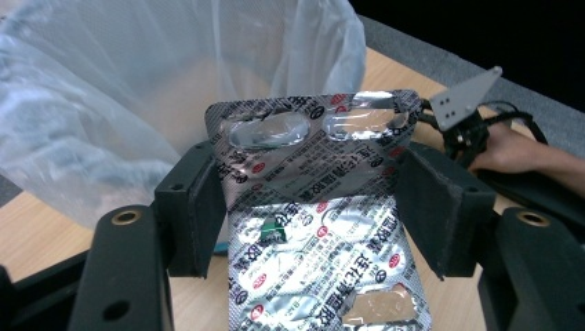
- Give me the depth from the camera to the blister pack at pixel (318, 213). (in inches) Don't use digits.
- four inches
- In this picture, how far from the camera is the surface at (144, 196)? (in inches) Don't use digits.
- six inches
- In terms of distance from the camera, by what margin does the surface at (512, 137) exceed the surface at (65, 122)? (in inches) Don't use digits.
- ten inches
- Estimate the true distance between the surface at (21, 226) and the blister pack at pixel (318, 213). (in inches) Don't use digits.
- nineteen inches
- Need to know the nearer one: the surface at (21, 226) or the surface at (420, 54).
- the surface at (21, 226)
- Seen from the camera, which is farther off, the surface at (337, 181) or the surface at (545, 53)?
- the surface at (545, 53)
